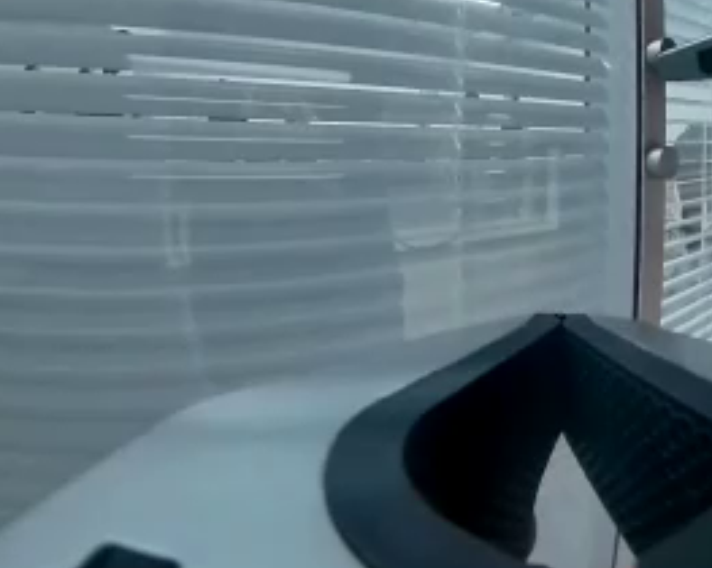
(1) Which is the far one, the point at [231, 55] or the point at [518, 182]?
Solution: The point at [518, 182].
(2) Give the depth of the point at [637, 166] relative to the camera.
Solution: 0.272 m.
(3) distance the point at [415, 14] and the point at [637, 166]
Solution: 0.222 m.
